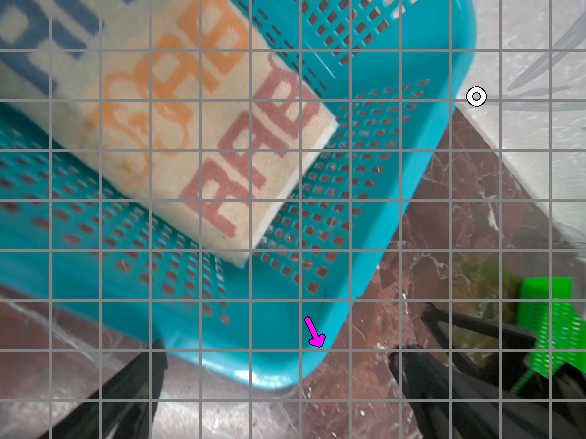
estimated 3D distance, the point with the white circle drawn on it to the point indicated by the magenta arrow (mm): 457
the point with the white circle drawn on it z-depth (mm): 402
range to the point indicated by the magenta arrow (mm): 129
